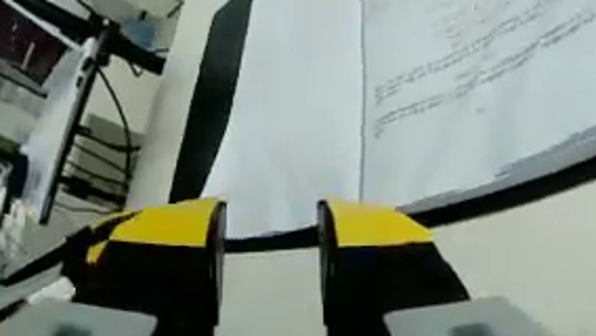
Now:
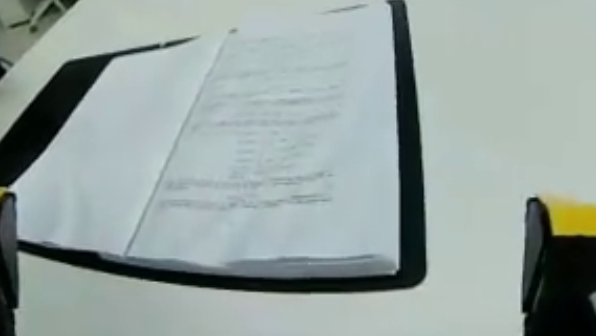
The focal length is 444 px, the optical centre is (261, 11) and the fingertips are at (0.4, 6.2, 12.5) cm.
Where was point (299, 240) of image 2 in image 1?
[580, 96]
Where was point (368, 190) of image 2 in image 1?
out of view
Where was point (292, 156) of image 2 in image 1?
out of view
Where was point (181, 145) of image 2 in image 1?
[369, 37]
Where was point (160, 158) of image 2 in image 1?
[354, 65]
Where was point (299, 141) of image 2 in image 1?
out of view
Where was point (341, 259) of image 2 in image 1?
out of view
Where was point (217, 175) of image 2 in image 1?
[427, 54]
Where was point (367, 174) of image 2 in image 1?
out of view
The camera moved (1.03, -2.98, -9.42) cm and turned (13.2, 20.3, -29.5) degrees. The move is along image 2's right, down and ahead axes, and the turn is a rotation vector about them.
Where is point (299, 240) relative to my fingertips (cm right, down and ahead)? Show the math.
Match in image 1: (580, 96)
Lens distortion: too large to triangulate
Depth ≈ 23.9 cm
Right of the camera ≈ 2.3 cm
Down from the camera ≈ 13.6 cm
From the fingertips = (right, down, depth) - fingertips = (2.3, 13.6, 23.9) - (0.4, 6.2, 12.5) = (1.9, 7.4, 11.4) cm
Between the fingers? no
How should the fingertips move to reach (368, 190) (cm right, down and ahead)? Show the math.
Match in image 1: out of view, so can't triangulate
Depth ≈ 25.7 cm
Right of the camera ≈ 6.7 cm
Down from the camera ≈ 11.2 cm
From the fingertips = (right, down, depth) - fingertips = (6.7, 11.2, 25.7) - (0.4, 6.2, 12.5) = (6.3, 5.0, 13.2) cm
Between the fingers? no
